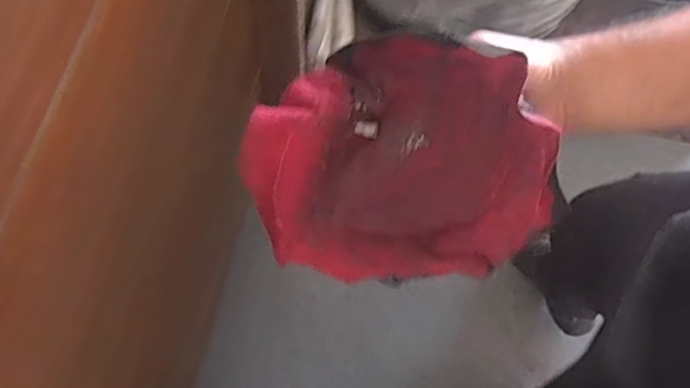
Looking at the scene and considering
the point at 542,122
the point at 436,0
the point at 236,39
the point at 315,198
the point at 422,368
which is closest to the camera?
the point at 542,122

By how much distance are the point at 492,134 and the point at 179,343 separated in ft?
3.450

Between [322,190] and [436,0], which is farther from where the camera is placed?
[436,0]

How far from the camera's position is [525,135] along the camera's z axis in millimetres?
325

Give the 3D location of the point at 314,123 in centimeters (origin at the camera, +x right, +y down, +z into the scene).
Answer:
(-1.7, -3.9, 31.6)

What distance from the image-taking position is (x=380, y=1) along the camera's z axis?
1.243 metres

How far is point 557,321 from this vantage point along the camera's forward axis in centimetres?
129.1

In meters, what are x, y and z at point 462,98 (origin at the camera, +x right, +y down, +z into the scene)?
(0.066, -0.054, 0.323)

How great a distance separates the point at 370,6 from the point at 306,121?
3.436 ft

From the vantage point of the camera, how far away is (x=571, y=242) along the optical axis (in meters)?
0.758

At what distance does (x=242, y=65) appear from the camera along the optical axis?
3.357 feet

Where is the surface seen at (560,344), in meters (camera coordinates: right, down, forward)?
(0.473, 0.331, 1.278)

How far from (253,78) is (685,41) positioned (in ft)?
2.661

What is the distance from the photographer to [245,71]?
1.033 metres

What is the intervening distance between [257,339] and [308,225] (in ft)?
3.250

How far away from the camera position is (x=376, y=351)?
4.305 feet

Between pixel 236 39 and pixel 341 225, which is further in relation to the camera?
pixel 236 39

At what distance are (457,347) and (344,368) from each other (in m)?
0.261

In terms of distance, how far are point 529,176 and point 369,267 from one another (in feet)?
0.376

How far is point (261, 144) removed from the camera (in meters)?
0.313

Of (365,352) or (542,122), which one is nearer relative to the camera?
(542,122)

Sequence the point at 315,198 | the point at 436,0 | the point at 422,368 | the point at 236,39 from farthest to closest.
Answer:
the point at 422,368, the point at 436,0, the point at 236,39, the point at 315,198

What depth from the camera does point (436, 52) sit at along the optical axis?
306mm
